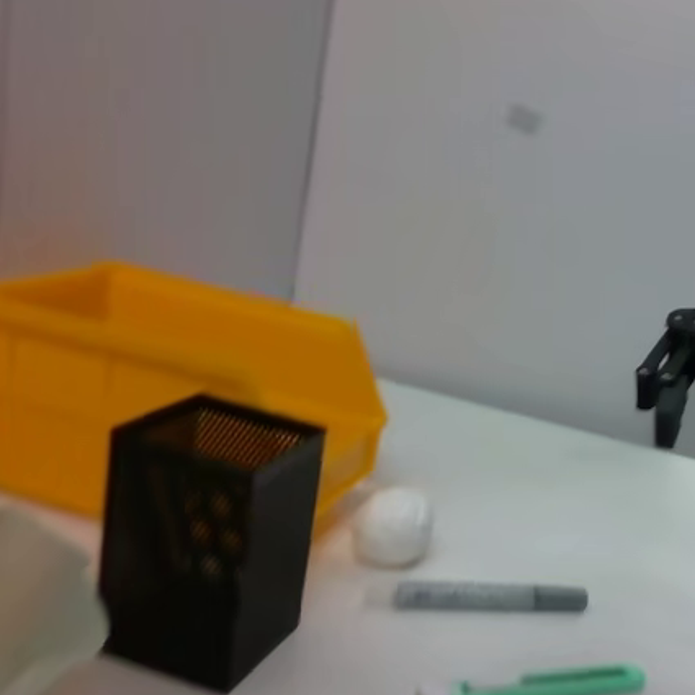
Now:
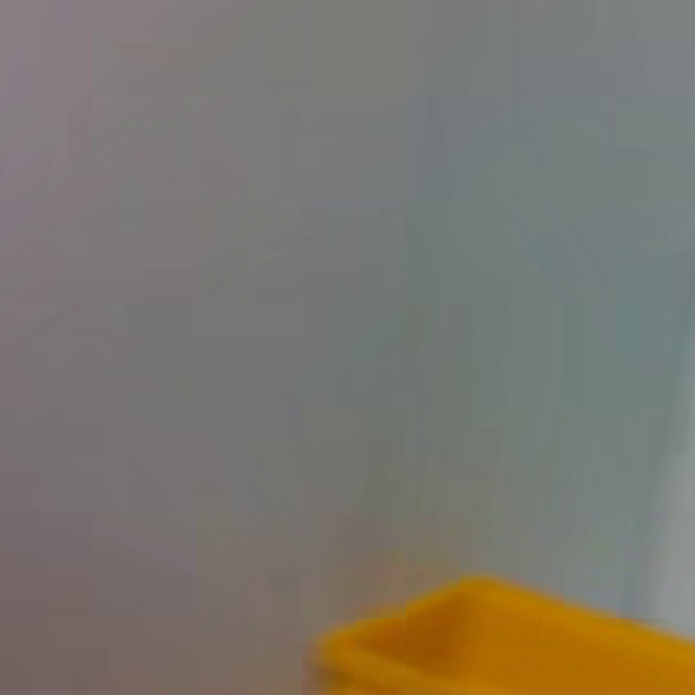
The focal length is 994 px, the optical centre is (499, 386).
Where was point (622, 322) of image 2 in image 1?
[233, 55]
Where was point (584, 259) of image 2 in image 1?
out of view
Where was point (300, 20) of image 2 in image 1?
out of view
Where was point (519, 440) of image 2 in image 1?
[130, 147]
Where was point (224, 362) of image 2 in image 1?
out of view
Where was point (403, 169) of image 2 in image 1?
out of view
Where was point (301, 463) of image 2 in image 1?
out of view
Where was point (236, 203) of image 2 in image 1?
out of view
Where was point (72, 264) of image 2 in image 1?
out of view
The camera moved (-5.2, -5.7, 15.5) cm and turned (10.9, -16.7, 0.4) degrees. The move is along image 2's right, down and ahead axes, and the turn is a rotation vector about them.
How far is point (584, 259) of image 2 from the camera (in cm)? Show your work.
In image 1: out of view, so can't triangulate
Depth by eye ≈ 60.9 cm
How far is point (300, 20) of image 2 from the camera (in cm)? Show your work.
In image 1: out of view, so can't triangulate
Depth by eye ≈ 36.4 cm
